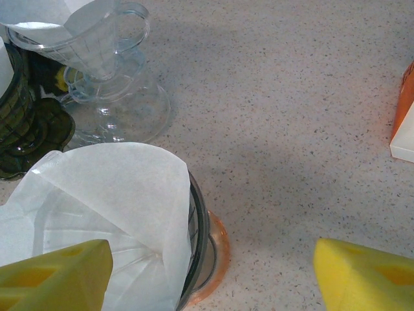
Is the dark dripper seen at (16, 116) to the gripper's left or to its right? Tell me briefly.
Easy: left.
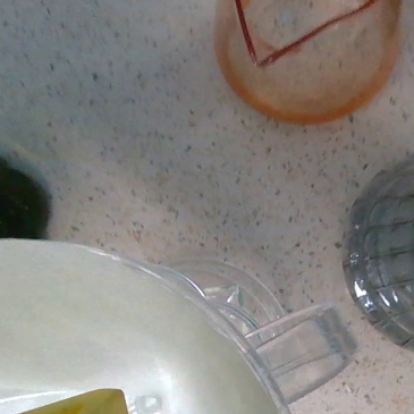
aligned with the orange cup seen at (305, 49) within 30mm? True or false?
false
